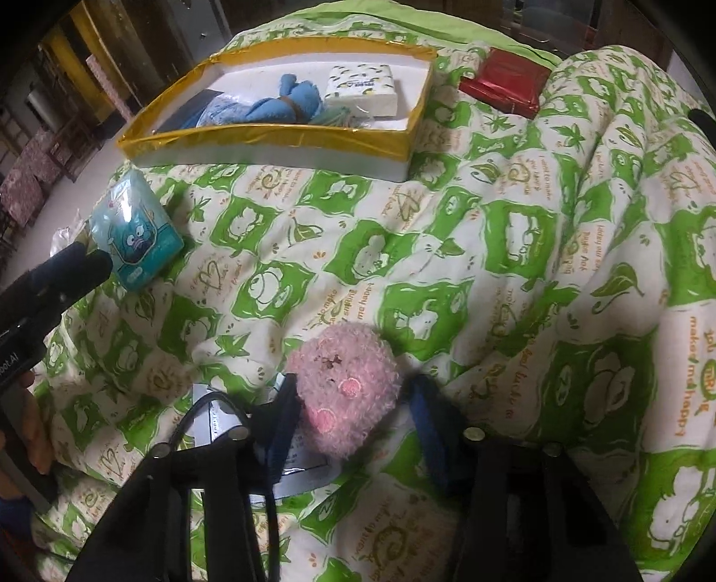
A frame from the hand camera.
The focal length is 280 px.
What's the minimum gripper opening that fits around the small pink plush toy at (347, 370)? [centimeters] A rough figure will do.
approx. 4 centimeters
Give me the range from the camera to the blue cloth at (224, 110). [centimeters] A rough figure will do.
approx. 16 centimeters
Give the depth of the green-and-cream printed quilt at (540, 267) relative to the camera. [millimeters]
approx. 106 millimeters
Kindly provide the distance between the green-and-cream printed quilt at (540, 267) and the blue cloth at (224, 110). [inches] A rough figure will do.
approx. 10 inches
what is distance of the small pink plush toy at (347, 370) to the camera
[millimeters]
approx. 98 millimeters
